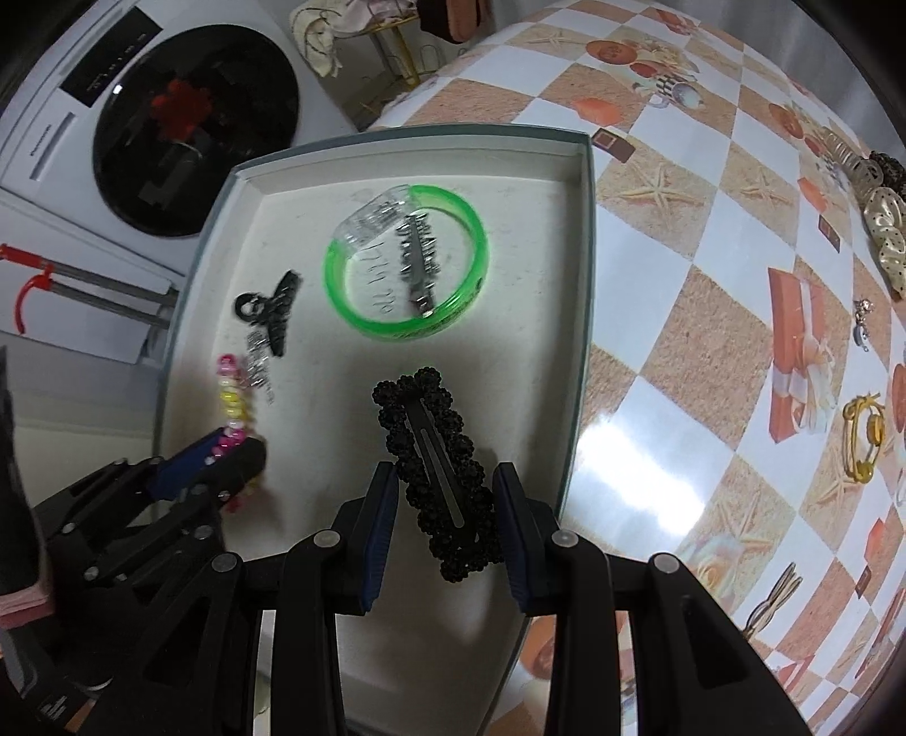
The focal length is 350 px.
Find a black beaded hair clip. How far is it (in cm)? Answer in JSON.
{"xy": [460, 525], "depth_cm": 11.7}
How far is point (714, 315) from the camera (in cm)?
12.7
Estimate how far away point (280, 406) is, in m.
0.165
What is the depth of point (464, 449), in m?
0.121
